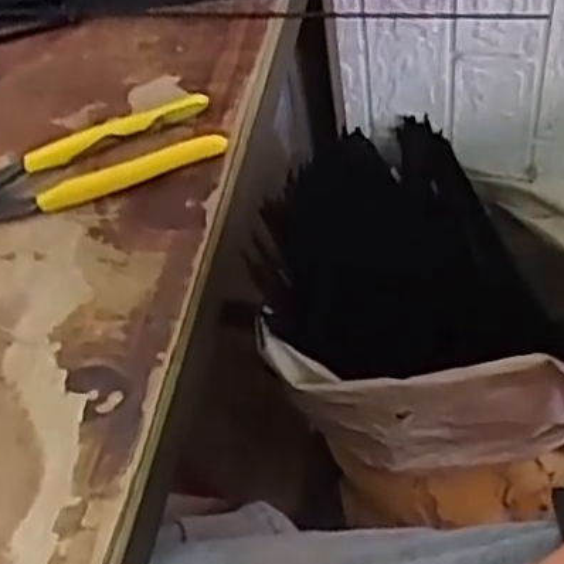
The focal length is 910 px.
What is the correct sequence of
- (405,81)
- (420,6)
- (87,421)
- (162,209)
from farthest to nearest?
(405,81), (420,6), (162,209), (87,421)

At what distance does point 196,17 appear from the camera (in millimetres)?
582

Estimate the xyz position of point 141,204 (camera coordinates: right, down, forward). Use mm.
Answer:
(-76, -42, 499)

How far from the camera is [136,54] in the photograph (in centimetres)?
57.1

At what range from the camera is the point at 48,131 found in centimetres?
54.9

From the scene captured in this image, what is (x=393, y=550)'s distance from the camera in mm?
467

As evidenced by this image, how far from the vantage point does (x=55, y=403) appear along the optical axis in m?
0.435

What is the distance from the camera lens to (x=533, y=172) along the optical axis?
85.4 cm

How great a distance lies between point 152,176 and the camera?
0.504 m

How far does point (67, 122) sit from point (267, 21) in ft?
0.450

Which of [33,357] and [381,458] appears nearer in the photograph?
[33,357]

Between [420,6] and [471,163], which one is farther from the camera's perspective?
[471,163]

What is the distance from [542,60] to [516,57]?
0.021m

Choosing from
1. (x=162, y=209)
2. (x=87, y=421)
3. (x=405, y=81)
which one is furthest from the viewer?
(x=405, y=81)

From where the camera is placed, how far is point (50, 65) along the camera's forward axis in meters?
0.575

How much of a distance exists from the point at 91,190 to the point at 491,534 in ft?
0.936

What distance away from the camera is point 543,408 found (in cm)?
83.0

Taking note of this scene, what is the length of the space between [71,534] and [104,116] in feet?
0.834

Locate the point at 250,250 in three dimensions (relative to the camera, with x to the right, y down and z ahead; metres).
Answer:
(-0.028, -0.028, 0.806)

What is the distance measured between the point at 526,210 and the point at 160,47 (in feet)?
1.448

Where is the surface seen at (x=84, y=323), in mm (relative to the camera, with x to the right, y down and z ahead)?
(-99, 21, 460)

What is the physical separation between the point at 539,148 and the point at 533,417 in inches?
9.80

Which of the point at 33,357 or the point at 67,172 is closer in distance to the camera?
the point at 33,357
